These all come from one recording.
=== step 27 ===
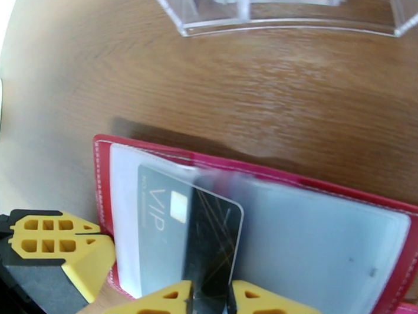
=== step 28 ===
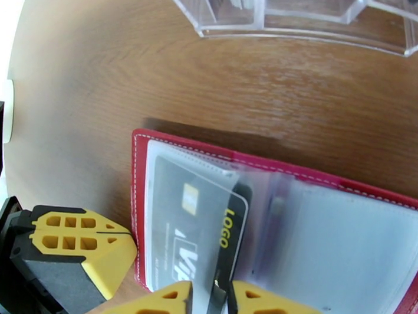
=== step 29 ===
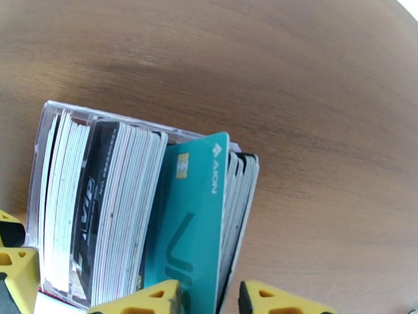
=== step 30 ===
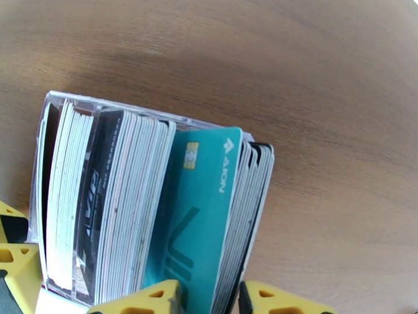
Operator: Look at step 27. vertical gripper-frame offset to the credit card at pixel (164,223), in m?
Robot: up by 0.013
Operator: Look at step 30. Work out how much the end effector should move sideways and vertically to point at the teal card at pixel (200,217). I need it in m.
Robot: left by 0.010 / up by 0.026
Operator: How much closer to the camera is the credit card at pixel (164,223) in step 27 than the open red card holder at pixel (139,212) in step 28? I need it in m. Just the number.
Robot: 0.027
